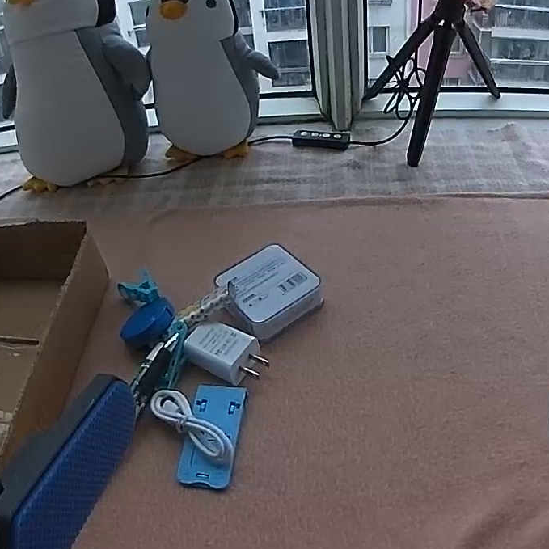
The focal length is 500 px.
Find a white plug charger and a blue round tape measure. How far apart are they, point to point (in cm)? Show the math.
White plug charger: at (223, 349), depth ~ 34.8 cm
Blue round tape measure: at (142, 325), depth ~ 36.1 cm
Offset in the image plane ~ 7.0 cm
Depth offset = 36.1 - 34.8 = 1.3 cm
Distance = sqrt(offset in the image plane**2 + depth offset**2) = sqrt(7.0**2 + 1.3**2) = 7.1 cm
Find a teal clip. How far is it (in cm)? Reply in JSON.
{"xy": [140, 285], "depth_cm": 39.8}
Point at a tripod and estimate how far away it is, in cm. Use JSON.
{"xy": [442, 33], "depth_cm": 50.7}
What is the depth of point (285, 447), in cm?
31.1
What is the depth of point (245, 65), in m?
0.53
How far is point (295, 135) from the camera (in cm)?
60.8
